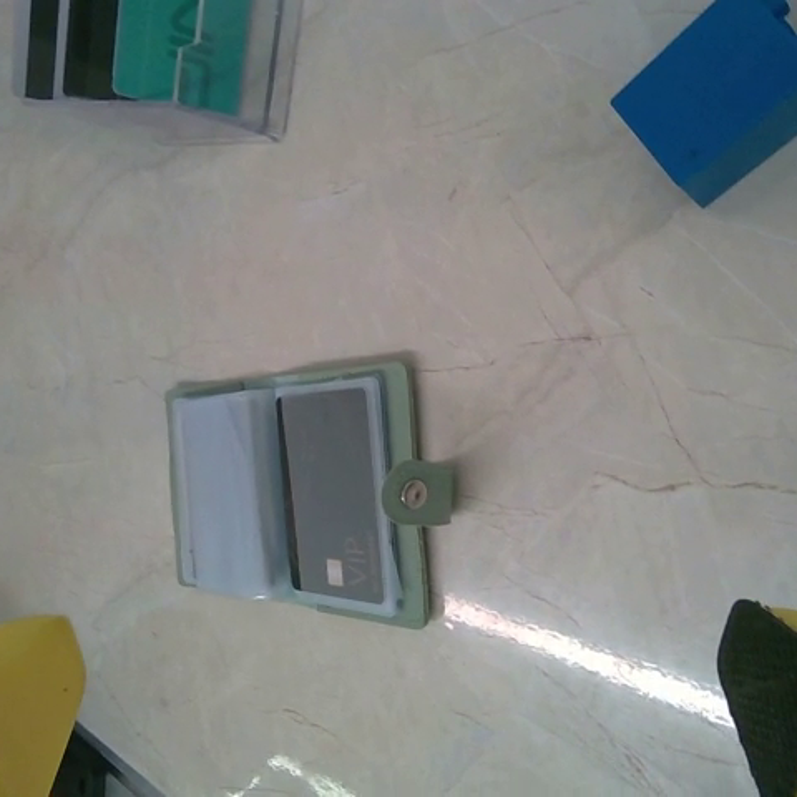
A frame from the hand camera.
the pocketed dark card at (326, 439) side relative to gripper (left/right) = left
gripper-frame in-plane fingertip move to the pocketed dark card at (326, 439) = left by 3 cm, then down by 6 cm
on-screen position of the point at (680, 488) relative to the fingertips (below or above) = above
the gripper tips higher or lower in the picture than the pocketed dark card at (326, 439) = lower
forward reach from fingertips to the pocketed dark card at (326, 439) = 17 cm
